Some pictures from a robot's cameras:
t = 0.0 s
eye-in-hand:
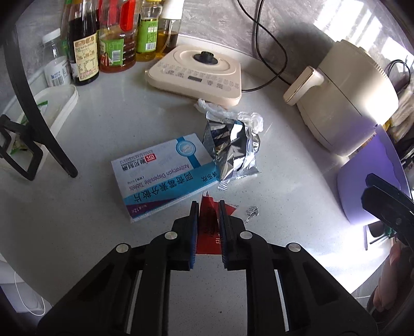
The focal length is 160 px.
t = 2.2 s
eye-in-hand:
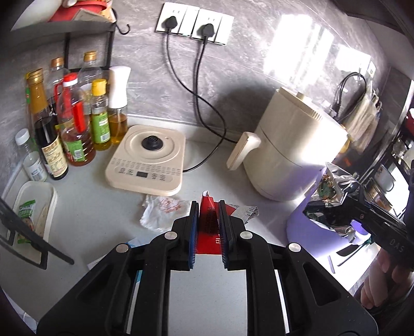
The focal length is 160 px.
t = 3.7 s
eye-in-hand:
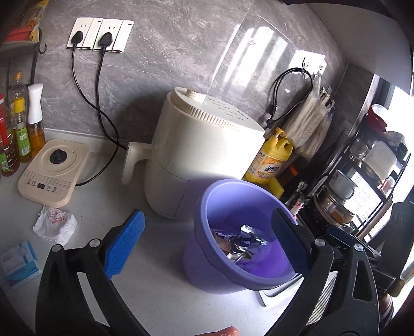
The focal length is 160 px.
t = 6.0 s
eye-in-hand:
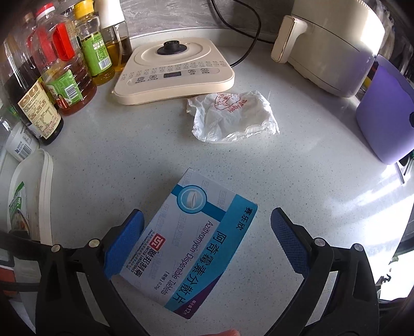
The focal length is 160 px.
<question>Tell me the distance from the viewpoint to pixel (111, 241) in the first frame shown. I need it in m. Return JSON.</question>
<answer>{"answer_m": 0.124}</answer>
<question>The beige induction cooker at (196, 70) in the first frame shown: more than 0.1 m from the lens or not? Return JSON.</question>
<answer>{"answer": true}</answer>
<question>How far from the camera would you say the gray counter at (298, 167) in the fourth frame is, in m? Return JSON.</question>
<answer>{"answer_m": 0.157}</answer>
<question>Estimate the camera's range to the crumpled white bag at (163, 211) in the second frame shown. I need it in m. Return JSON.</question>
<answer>{"answer_m": 0.288}</answer>
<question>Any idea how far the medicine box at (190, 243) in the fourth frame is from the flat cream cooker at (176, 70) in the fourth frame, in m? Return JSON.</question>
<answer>{"answer_m": 0.216}</answer>
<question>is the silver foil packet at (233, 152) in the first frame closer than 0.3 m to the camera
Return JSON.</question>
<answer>{"answer": true}</answer>
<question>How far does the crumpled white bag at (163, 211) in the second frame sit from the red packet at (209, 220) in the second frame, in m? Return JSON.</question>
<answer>{"answer_m": 0.202}</answer>
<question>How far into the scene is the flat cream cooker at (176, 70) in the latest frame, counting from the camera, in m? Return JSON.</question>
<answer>{"answer_m": 0.196}</answer>
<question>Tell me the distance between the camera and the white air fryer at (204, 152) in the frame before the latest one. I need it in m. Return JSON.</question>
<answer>{"answer_m": 0.255}</answer>
